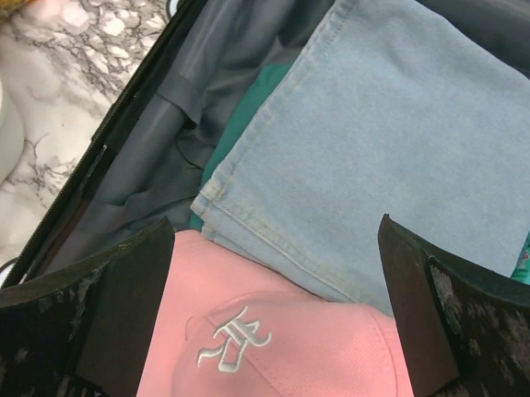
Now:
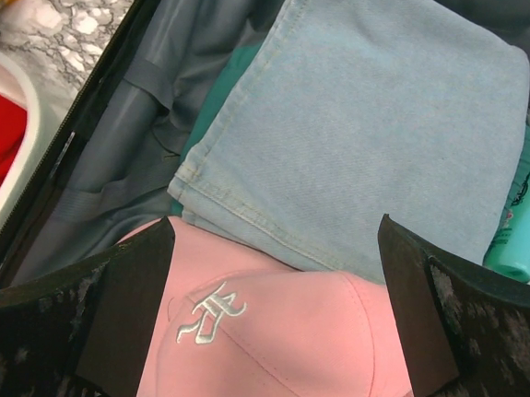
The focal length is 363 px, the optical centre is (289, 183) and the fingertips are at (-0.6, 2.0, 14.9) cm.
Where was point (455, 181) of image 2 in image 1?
[476, 220]
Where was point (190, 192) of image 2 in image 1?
[213, 210]
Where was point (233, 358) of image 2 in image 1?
[259, 391]
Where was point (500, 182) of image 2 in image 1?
[520, 224]
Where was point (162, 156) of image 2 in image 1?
[184, 167]
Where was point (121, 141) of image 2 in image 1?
[148, 154]
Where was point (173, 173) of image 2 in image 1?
[197, 189]
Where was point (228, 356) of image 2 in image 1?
[253, 389]
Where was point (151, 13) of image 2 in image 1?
[188, 28]
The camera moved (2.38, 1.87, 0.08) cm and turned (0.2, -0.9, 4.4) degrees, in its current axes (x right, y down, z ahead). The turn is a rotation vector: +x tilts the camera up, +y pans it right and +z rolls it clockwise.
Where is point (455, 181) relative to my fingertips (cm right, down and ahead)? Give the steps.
Same point in image 1: (476, 220)
Lens distortion: small
With the camera's turn undone = (476, 220) rotated by (-0.2, 0.9, -4.4) degrees = (486, 207)
Shift in x = 486 - 455 = 31 px
Pixels from centre = 486 - 289 = 197 px
Depth = (focal length * move right - pixels from centre * move ahead) / shift = (363 * 2.38 - 197 * 0.08) / 31 = (863.94 - 15.76) / 31 = 848.18 / 31 = 27.4 cm
Right of the camera = (x - centre x) * depth / focal length = (455 - 289) * 27.4 / 363 = 12.5 cm
Down from the camera = (y - centre y) * depth / focal length = (181 - 183) * 27.4 / 363 = -0.2 cm
Offset = (right, down, depth) - fingertips = (12.5, -0.2, 27.4) - (-0.6, 2.0, 14.9) = (13.1, -2.2, 12.5) cm
Between the fingers? no
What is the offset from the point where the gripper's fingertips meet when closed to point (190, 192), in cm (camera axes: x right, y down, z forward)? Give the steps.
Same point in image 1: (213, 210)
Lens distortion: small
With the camera's turn undone = (213, 210) rotated by (-0.2, 0.9, -4.4) degrees = (221, 217)
Shift in x = 221 - 190 = 31 px
Pixels from centre = 221 - 289 = -68 px
Depth = (focal length * move right - pixels from centre * move ahead) / shift = (363 * 2.38 - (-68) * 0.08) / 31 = (863.94 - (-5.44)) / 31 = 869.38 / 31 = 28.0 cm
Right of the camera = (x - centre x) * depth / focal length = (190 - 289) * 28.0 / 363 = -7.6 cm
Down from the camera = (y - centre y) * depth / focal length = (192 - 183) * 28.0 / 363 = 0.7 cm
Offset = (right, down, depth) - fingertips = (-7.6, 0.7, 28.0) - (-0.6, 2.0, 14.9) = (-7.0, -1.3, 13.1) cm
Between the fingers? no
